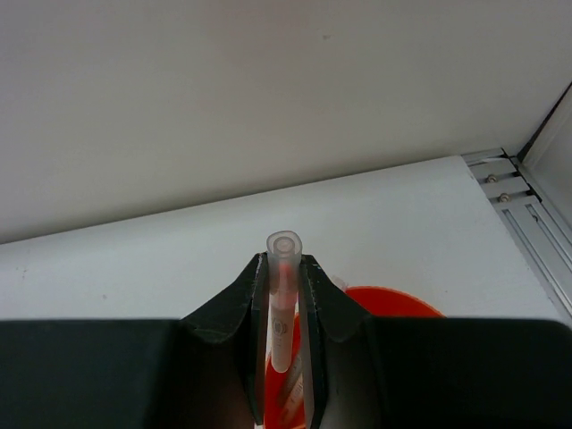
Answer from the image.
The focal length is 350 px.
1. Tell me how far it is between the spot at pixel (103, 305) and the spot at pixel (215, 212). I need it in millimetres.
around 151 mm
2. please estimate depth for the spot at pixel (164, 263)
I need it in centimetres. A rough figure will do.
around 38 cm
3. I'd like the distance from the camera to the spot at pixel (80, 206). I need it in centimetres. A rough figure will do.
around 39 cm
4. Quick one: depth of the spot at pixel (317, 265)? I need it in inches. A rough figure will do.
around 5 in
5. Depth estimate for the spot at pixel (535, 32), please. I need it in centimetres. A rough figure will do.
around 32 cm
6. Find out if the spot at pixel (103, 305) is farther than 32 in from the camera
no
